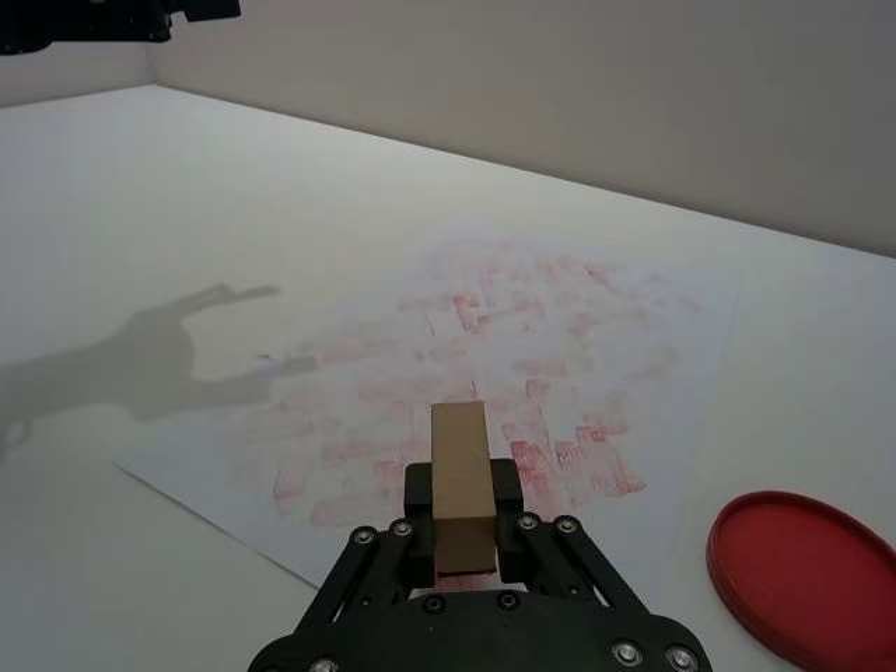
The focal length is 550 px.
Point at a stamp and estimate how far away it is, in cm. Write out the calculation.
Location: (461, 478)
Edges: (459, 404), (467, 574)
Size in pixels = √((467 - 459)² + (574 - 404)²) = 170 px
Real size ≈ 5.0 cm
Distance = focal length × real size / size in pixels = 550 × 5.0 / 170 = 16.2 cm
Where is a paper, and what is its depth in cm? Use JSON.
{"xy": [532, 352], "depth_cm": 28.9}
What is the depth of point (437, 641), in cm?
10.1
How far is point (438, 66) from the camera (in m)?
0.56
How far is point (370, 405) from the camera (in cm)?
24.9
